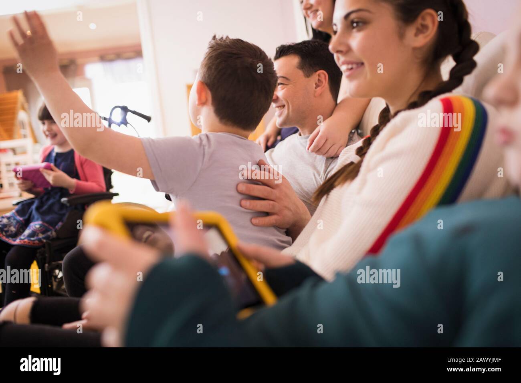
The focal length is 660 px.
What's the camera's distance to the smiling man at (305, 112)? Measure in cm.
About 197.5 cm
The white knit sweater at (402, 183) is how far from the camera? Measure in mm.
About 1061 mm
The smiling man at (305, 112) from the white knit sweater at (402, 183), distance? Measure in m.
About 0.946 m
